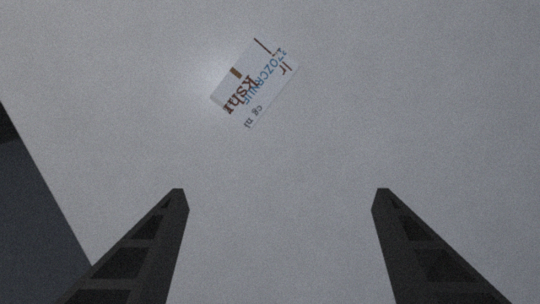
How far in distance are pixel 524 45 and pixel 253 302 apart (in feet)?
1.522

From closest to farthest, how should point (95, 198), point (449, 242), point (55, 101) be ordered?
point (55, 101)
point (95, 198)
point (449, 242)

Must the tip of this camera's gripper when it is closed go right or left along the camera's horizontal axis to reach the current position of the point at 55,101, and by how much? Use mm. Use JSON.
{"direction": "left", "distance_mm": 204}

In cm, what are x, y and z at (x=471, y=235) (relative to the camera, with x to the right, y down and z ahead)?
(28.6, 11.8, 40.9)

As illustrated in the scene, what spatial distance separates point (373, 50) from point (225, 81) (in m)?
0.166

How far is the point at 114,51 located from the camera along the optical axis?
0.876ft

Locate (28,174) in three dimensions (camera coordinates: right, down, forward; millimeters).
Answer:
(-562, 52, 670)

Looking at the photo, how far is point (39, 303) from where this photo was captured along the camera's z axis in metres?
0.579

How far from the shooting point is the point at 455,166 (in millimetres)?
375

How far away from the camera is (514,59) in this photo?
1.164 ft

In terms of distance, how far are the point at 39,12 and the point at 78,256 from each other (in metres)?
0.702

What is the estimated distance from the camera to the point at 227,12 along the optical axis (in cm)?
27.8

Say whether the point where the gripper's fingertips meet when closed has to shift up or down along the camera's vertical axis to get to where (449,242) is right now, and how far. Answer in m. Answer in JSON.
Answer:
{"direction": "down", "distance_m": 0.107}

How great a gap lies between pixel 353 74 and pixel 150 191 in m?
0.253

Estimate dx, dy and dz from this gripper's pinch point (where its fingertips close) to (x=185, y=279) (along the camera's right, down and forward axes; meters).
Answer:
(-0.103, 0.128, 0.210)

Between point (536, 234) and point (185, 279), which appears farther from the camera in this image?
point (536, 234)

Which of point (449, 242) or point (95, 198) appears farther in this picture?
point (449, 242)

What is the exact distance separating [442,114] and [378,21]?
142 mm

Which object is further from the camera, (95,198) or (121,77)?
(95,198)

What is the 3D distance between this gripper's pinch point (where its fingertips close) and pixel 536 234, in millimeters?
516

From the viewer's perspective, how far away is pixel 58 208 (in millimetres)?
728

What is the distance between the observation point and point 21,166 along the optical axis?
25.85 inches

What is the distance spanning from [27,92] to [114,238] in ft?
0.533

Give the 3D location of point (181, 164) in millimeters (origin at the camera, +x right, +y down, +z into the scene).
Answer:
(-94, 13, 304)

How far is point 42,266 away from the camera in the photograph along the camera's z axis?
0.619 m

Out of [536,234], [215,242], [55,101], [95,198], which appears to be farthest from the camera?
[536,234]

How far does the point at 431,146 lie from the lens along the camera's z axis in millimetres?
361
